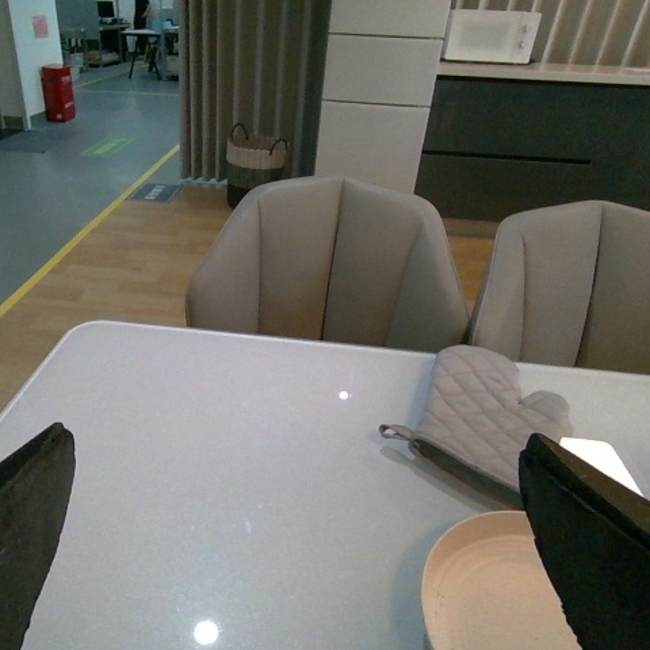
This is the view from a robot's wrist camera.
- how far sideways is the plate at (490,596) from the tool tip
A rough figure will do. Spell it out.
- right twenty centimetres
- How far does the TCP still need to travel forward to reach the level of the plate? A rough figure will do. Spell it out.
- twenty centimetres
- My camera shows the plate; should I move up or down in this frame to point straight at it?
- down
